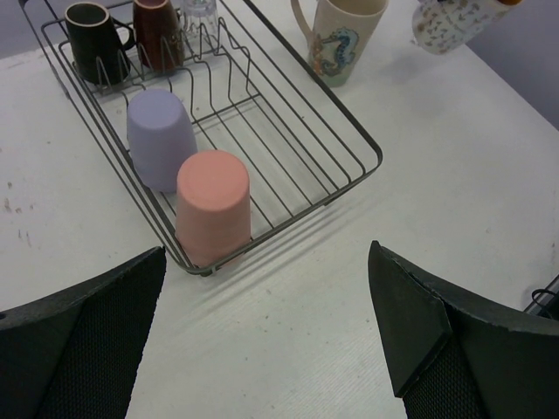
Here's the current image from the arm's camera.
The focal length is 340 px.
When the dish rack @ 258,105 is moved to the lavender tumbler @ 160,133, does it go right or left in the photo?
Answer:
left
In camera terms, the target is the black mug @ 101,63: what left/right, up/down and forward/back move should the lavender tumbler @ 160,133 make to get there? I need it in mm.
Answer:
left: 115 mm, then up: 115 mm, then forward: 104 mm
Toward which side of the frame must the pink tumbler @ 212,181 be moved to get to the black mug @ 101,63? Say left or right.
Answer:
left
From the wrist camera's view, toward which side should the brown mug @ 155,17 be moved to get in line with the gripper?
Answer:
right
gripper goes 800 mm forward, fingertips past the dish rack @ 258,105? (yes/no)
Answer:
yes
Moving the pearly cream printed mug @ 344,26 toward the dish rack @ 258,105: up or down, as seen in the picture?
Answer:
down
